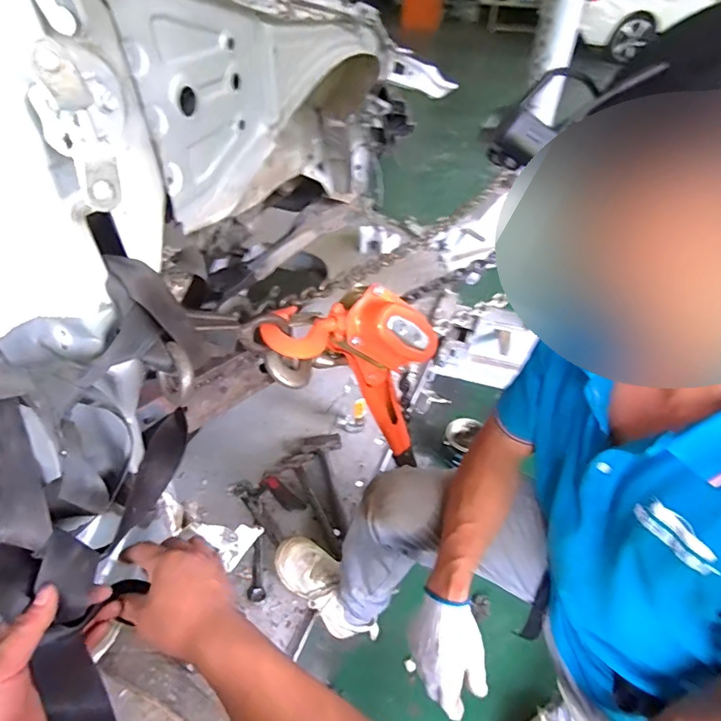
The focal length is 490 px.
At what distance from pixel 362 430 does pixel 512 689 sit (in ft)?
2.554

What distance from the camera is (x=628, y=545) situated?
516 mm

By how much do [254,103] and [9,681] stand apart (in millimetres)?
627

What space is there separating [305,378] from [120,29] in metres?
0.531

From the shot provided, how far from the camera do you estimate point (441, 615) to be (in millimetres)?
634

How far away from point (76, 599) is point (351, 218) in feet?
4.206

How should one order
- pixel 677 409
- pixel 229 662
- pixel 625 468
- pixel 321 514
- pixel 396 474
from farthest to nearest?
pixel 321 514 → pixel 396 474 → pixel 625 468 → pixel 677 409 → pixel 229 662

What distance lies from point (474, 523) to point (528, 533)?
127 mm

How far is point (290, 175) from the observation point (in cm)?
131.7

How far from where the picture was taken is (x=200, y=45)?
0.505 m

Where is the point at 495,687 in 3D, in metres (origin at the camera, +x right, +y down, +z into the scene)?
(0.362, 0.878, 1.316)

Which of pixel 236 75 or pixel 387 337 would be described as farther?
pixel 387 337

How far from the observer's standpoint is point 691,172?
445 mm

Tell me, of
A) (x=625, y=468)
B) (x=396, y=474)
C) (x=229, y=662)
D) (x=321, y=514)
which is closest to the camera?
(x=229, y=662)

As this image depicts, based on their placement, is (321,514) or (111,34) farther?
(321,514)

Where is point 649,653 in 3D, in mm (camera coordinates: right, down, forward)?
(363, 368, 615)

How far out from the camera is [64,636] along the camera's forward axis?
1.450 feet

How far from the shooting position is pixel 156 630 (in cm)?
42.9

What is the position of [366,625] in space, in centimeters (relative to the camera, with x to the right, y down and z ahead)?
(1.3, 54.7, 101.3)

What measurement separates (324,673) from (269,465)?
63.2cm

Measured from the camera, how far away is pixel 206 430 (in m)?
1.363

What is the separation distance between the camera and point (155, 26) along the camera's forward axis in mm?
454

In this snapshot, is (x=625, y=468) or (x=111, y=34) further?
(x=625, y=468)
